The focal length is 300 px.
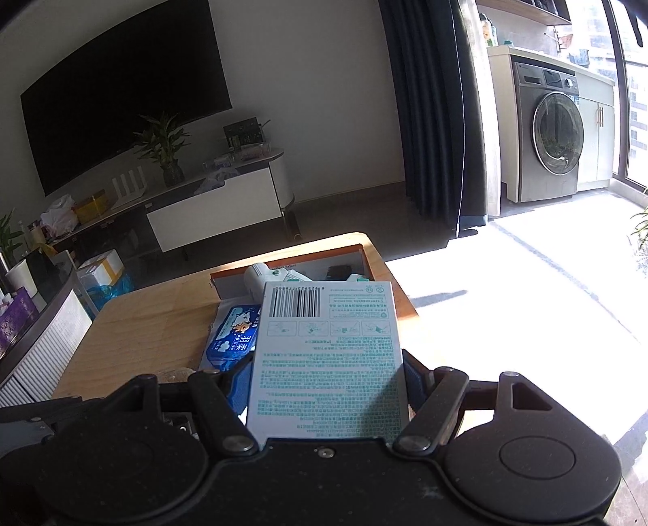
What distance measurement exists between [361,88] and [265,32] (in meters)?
0.599

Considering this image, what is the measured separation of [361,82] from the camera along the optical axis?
133.3 centimetres

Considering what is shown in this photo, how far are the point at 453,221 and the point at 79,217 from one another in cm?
195.3

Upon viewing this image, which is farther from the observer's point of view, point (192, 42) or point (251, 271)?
point (192, 42)

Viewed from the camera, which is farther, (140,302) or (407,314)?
(140,302)

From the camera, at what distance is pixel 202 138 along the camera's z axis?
1.381 metres

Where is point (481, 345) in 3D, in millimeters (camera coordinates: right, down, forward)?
(429, 169, 746)

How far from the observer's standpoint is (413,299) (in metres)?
0.957

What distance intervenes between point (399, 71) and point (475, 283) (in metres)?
1.085

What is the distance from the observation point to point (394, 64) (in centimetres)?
119.7

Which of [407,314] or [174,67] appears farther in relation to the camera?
[174,67]

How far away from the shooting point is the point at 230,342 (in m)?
0.312

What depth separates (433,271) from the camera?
3.480 feet

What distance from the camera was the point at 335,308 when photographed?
13.1cm

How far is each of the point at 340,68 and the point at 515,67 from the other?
35.76 inches

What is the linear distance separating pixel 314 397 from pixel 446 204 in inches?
51.92

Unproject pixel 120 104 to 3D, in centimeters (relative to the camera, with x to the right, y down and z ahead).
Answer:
(-108.7, -95.0, 111.3)

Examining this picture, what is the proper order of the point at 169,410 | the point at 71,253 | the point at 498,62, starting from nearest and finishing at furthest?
the point at 169,410, the point at 498,62, the point at 71,253

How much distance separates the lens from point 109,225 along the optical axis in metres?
1.243

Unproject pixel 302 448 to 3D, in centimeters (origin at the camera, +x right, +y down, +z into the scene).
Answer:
(-0.5, 3.5, 5.7)

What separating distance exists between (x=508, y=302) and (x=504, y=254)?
306 mm

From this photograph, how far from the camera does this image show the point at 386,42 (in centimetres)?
116.6

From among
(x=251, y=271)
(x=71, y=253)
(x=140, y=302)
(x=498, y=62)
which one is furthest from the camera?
(x=71, y=253)
